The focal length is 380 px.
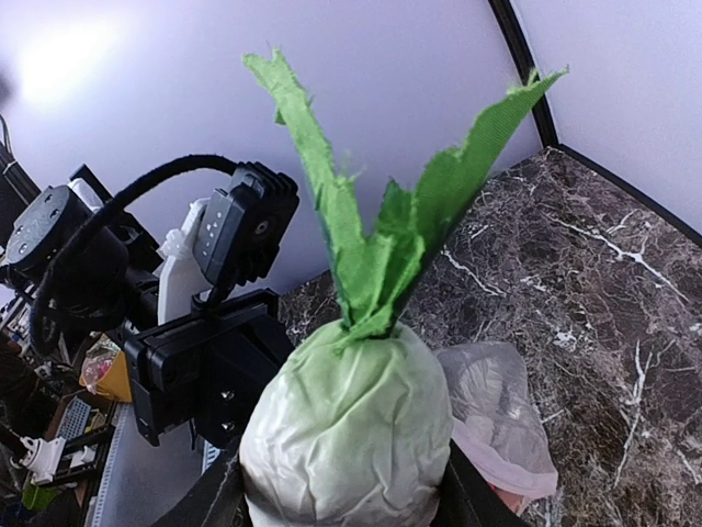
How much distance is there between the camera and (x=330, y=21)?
1.841 feet

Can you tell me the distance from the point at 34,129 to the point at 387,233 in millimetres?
839

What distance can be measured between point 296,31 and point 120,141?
0.39m

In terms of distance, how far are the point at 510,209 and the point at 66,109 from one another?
2.817 ft

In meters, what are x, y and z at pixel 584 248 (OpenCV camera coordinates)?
(0.351, -0.023, 0.465)

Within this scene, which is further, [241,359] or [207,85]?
[207,85]

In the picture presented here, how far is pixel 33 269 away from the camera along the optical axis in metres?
0.15

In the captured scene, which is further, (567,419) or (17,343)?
(17,343)

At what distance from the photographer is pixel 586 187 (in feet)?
1.77

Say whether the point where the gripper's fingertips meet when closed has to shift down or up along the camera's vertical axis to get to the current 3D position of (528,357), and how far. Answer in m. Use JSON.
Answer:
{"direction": "down", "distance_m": 0.061}

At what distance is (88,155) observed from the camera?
611 millimetres

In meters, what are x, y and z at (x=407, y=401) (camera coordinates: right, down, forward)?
(0.013, 0.027, 0.070)

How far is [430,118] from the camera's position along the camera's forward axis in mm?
676

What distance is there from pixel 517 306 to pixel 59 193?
50.9 cm

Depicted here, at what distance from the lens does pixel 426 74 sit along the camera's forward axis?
631mm

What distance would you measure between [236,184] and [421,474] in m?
0.13

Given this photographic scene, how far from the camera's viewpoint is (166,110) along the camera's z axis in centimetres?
59.8

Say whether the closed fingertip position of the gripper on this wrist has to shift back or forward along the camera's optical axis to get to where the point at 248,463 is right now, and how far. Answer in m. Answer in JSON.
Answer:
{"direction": "back", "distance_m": 0.021}

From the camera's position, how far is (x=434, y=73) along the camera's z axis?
631 mm

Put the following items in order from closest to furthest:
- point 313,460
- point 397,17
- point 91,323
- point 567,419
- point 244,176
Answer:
point 313,460
point 244,176
point 91,323
point 567,419
point 397,17

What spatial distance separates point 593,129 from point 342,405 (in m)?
0.70

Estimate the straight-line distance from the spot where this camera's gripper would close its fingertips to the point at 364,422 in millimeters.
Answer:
35

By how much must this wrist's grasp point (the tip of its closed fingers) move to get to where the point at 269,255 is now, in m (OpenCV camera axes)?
(-0.034, -0.056, 0.083)

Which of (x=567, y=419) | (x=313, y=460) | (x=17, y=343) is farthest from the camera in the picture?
(x=17, y=343)

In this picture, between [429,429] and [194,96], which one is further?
[194,96]

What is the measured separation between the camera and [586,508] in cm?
25.2

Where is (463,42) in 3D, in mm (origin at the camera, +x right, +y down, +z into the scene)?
(232, -421, 603)
